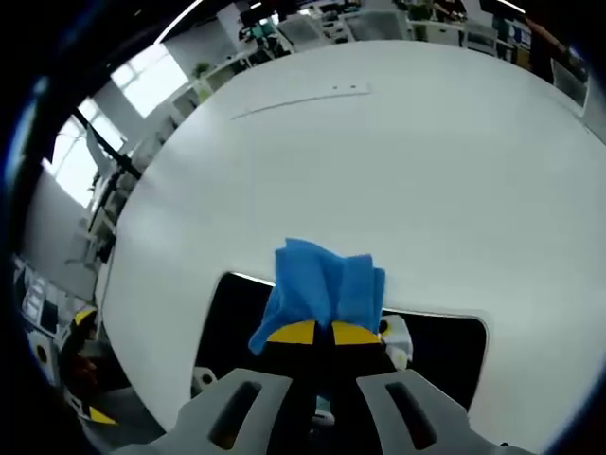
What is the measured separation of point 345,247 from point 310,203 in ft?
0.189

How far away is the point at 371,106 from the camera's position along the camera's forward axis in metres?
0.235

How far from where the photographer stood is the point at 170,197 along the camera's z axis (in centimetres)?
30.1

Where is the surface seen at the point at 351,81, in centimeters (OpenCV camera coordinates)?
(7.2, -28.4, 29.5)

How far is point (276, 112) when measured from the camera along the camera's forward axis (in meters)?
0.308

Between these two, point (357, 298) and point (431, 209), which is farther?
point (431, 209)

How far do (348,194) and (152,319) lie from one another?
11.64 inches

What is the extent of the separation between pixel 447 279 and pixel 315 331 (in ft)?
0.328

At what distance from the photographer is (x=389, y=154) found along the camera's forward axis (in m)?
0.185

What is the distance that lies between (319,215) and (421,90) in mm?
282

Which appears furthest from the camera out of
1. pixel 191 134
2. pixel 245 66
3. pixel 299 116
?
pixel 245 66

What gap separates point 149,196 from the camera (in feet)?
1.191

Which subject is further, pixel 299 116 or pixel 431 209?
pixel 299 116

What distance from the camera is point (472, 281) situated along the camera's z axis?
0.110 metres

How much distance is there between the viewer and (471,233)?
12.5 centimetres

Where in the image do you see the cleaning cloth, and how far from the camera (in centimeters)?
(324, 288), 11.7 centimeters

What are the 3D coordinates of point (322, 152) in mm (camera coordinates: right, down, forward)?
(10, -91, 215)

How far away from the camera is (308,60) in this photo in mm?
476
